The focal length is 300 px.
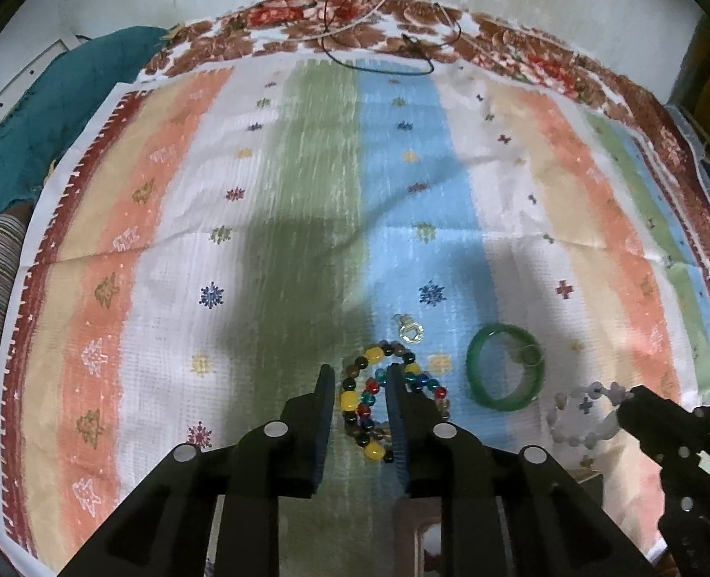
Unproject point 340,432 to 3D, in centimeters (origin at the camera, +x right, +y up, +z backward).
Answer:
(-1.0, -10.1, -19.3)

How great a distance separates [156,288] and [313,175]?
19.1 cm

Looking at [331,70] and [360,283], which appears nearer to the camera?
[360,283]

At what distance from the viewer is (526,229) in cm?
27.5

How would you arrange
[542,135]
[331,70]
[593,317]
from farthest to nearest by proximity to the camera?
1. [331,70]
2. [542,135]
3. [593,317]

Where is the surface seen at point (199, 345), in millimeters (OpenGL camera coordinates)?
(-124, -44, -213)

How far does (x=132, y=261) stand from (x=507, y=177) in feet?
1.371

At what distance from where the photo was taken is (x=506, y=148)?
0.332 meters

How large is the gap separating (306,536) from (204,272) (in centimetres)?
22.7

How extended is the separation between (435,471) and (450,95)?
1.600ft

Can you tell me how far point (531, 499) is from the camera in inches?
1.82

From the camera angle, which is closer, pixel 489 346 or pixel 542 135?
pixel 489 346

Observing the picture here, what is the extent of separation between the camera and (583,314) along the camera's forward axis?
0.780 ft

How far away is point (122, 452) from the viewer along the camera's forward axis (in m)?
0.165

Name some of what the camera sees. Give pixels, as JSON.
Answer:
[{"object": "green bangle", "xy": [505, 367]}, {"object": "pale pink-white bead bracelet", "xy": [585, 413]}, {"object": "teal cushion", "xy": [22, 126]}, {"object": "black cable", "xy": [379, 71]}]

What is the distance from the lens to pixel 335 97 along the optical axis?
1.182ft

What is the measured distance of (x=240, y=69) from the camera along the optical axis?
1.319ft

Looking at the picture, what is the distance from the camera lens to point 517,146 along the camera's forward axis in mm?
336
